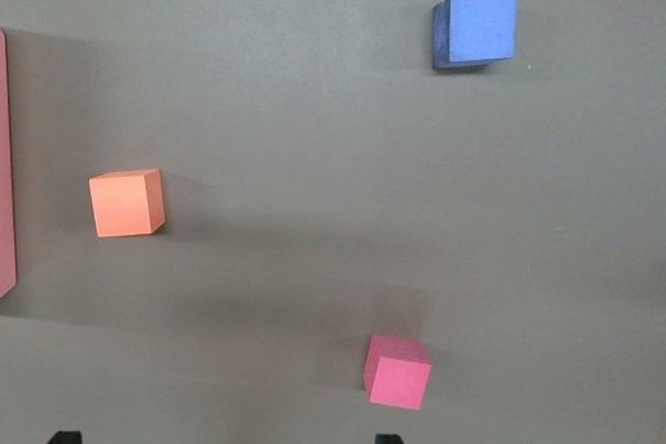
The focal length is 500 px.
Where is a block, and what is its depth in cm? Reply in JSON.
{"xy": [475, 23], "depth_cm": 44.8}
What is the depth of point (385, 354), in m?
0.556
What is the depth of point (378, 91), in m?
0.525
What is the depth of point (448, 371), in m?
0.609
